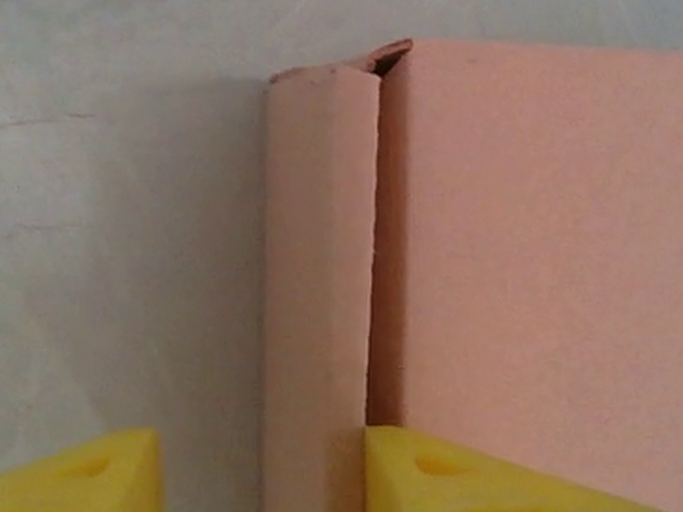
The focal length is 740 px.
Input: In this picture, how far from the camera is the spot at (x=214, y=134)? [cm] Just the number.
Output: 11.7
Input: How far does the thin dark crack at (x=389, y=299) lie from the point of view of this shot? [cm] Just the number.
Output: 10.0
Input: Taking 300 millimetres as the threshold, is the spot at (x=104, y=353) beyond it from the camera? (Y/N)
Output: N
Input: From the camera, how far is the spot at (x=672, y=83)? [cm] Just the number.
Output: 11.5
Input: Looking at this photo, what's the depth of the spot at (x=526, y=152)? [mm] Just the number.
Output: 104
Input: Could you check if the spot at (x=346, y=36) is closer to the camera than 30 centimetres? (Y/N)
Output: Y
